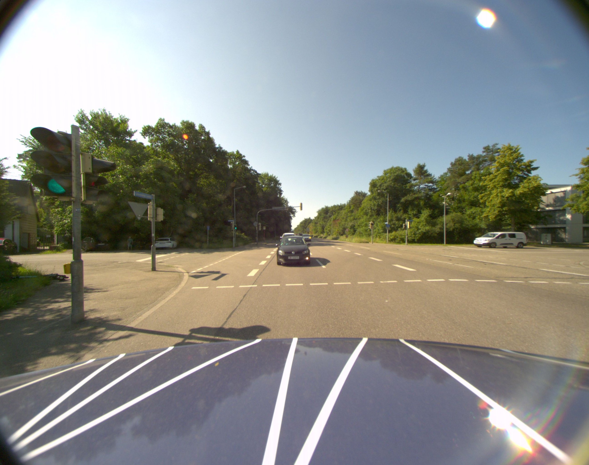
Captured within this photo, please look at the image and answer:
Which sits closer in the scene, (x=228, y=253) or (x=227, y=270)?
(x=227, y=270)

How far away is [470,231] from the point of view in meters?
32.6

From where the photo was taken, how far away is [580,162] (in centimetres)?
2676

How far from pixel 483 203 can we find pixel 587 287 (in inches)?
1434

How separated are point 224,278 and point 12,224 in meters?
9.66

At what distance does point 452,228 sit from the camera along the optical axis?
3110 cm

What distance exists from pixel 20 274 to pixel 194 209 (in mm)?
24191

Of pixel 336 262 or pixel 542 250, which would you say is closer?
pixel 336 262

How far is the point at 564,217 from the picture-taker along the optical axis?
35719 mm

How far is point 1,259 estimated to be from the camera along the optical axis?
7.52m

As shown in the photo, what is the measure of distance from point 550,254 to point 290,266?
73.6 ft

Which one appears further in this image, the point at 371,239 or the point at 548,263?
the point at 371,239

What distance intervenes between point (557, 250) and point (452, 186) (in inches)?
987

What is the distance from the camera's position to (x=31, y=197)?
10.7 ft

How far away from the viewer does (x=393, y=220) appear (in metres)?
42.9

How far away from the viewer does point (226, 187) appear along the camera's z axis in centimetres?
4095

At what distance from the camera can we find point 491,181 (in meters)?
28.2

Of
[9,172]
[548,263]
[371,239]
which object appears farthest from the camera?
[371,239]

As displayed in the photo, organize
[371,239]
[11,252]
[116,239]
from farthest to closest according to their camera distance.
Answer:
[371,239] → [116,239] → [11,252]

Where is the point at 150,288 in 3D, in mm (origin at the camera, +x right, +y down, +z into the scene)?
(-4856, 1785, 6921)

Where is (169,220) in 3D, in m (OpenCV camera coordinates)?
(-15.37, -1.70, 25.27)

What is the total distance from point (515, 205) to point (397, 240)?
14178 millimetres

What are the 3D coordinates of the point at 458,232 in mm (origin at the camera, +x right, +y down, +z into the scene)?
(26650, -447, 33919)
